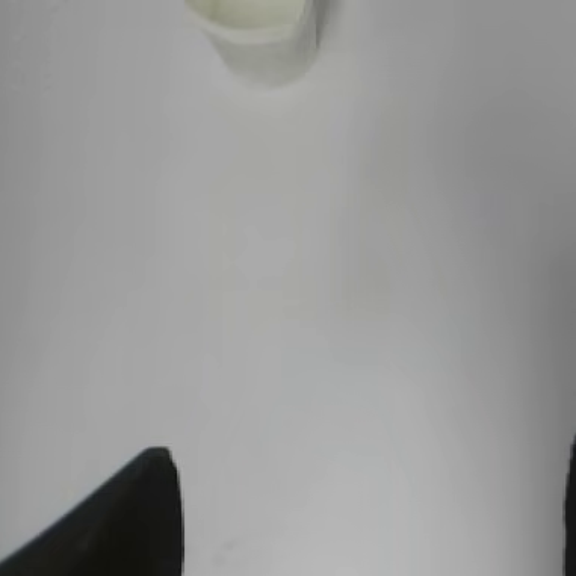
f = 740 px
the paper cup at pixel (257,40) sideways correction (mm; positive means right): -51
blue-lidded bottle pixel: No blue-lidded bottle visible.
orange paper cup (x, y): Not in the image.
